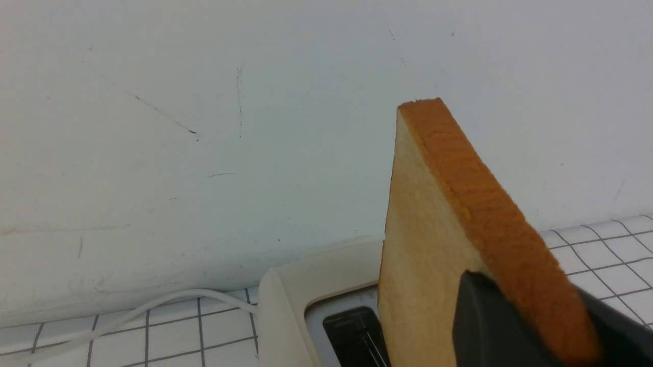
What's the range from the camera to the surface at (248, 164) (centimetres)? Just the number. Answer: 41.0
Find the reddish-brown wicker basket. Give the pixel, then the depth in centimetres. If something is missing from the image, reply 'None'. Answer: None
What's the distance to the slice at pixel (423, 245) from the camera position (centimetres)? Just the number. If something is missing from the image, reply 'None'. Answer: 15.4
From this vantage point, how far off is the surface at (320, 70) (centimetres)? Just the number. Answer: 37.8
